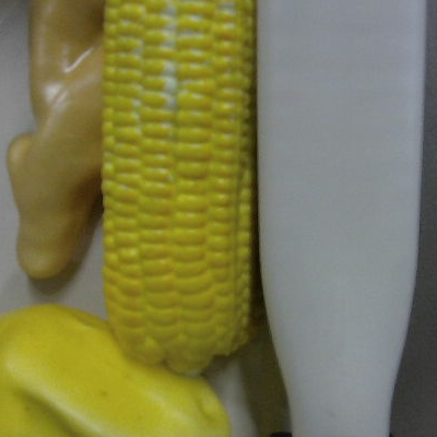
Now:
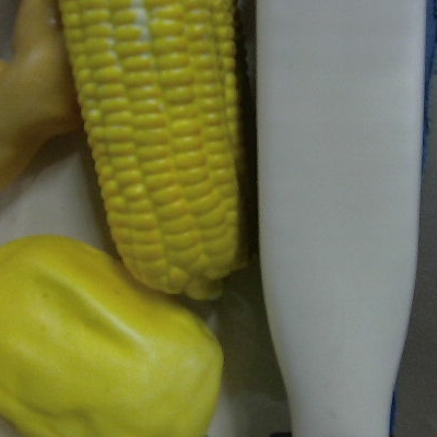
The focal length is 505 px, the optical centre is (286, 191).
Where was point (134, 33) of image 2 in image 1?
moved
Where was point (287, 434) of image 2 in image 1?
on the gripper
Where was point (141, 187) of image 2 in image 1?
moved
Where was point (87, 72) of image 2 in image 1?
moved
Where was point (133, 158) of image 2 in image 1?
moved
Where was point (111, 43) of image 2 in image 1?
moved
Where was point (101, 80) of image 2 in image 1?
moved
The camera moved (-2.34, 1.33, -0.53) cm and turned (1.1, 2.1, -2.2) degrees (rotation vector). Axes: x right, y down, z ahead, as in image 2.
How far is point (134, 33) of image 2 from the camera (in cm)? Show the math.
Match in image 1: it moved, so can't triangulate
Depth by eye ~ 13.1 cm
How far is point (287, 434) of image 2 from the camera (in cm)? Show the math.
Match in image 1: it moves with the camera, so can't triangulate
Depth by eye ~ 13.4 cm
